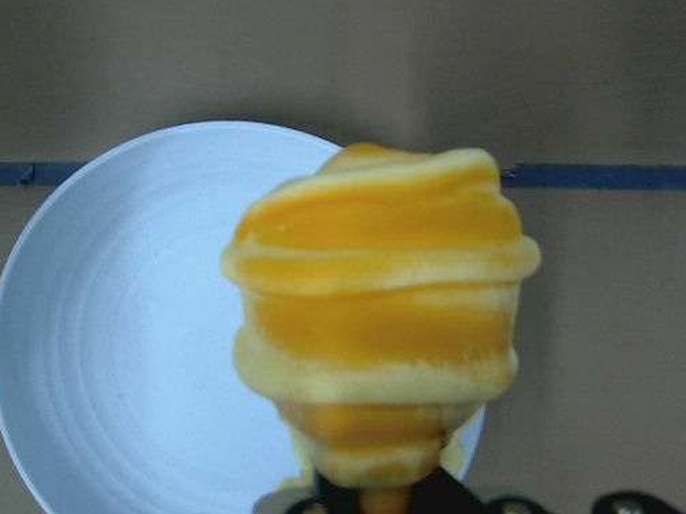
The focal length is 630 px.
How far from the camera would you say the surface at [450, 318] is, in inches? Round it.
approximately 5 inches
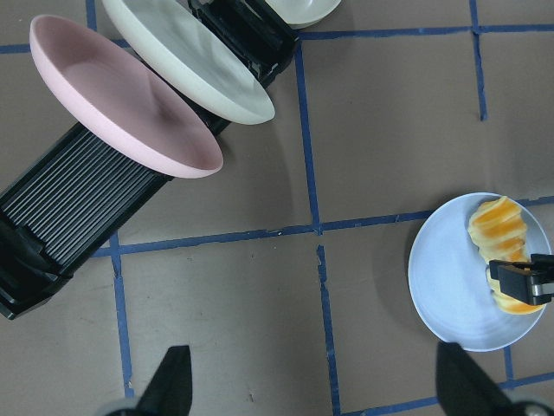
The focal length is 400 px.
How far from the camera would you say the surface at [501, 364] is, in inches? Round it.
approximately 21 inches
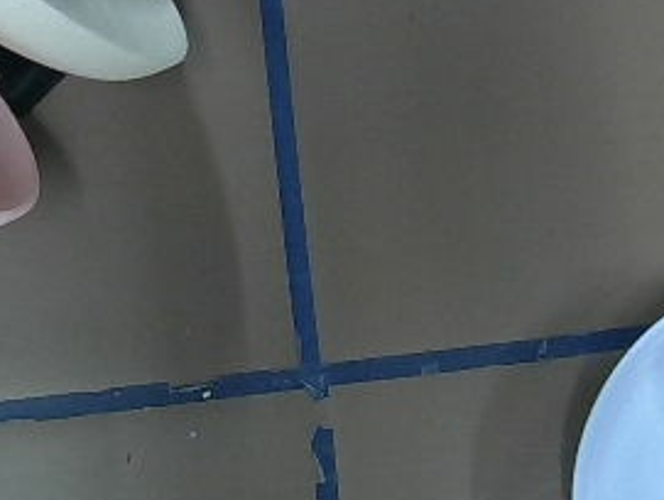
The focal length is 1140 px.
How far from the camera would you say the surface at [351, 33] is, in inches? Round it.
approximately 20 inches
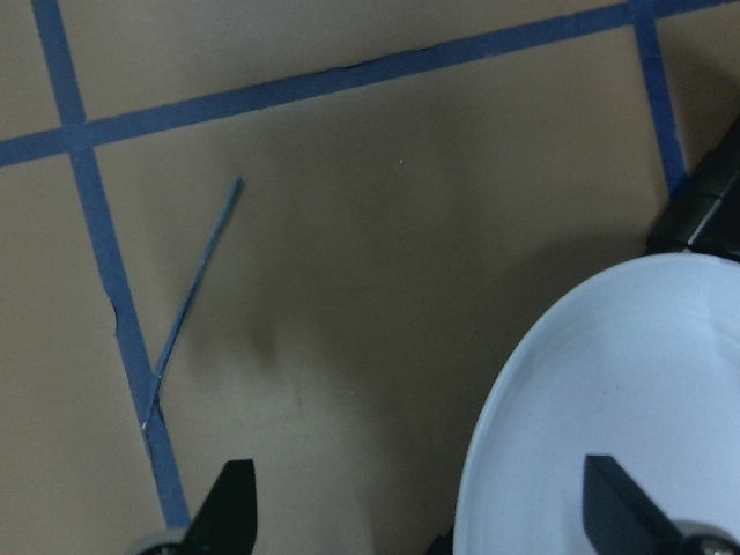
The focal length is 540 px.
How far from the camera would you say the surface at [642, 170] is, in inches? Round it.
approximately 9 inches
